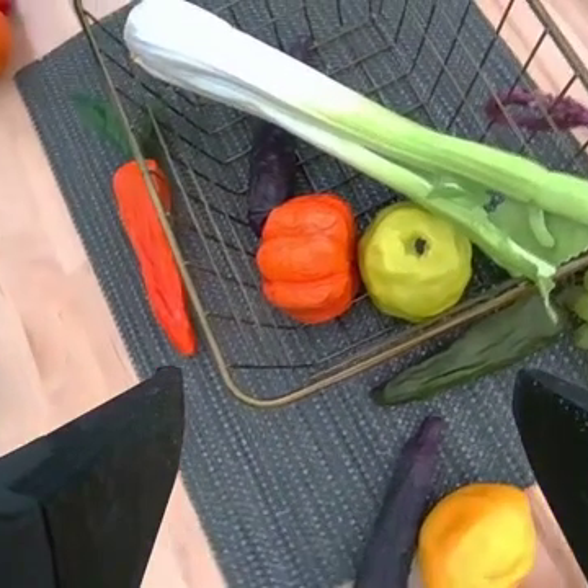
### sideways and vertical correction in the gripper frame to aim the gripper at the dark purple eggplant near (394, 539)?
right 0.042 metres, then down 0.191 metres

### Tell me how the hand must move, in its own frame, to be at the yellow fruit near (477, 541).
right 0.083 metres, then down 0.170 metres, then forward 0.126 metres

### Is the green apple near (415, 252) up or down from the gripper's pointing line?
down

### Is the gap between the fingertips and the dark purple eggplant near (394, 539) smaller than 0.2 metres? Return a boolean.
false

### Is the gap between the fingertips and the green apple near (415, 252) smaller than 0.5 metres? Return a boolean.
true

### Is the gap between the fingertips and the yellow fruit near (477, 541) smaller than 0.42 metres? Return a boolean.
true

